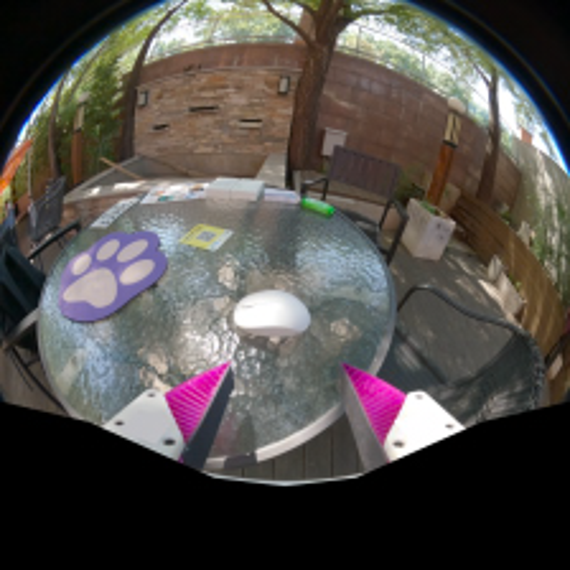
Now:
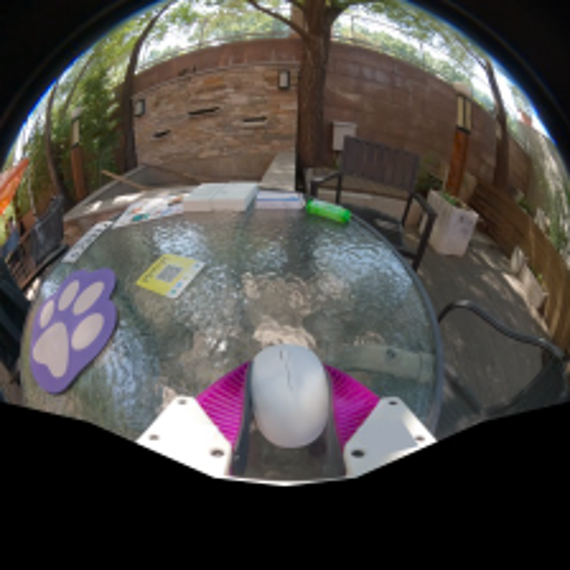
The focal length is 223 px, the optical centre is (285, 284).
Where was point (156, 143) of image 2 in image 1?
[154, 135]
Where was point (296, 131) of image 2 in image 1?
[289, 134]
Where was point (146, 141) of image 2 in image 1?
[145, 132]
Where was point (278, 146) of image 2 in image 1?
[270, 148]
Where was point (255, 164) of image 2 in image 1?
[247, 163]
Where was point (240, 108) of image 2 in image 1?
[238, 108]
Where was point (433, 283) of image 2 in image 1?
[407, 282]
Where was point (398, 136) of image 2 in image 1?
[386, 146]
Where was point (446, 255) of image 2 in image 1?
[422, 259]
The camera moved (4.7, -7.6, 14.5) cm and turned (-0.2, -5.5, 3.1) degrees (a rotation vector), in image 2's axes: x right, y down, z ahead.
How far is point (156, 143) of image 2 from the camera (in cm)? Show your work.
Same point in image 1: (154, 135)
Lens distortion: too large to triangulate
Depth ~ 249.0 cm
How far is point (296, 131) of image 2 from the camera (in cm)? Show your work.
Same point in image 1: (289, 134)
Lens distortion: too large to triangulate
Depth ~ 247.2 cm
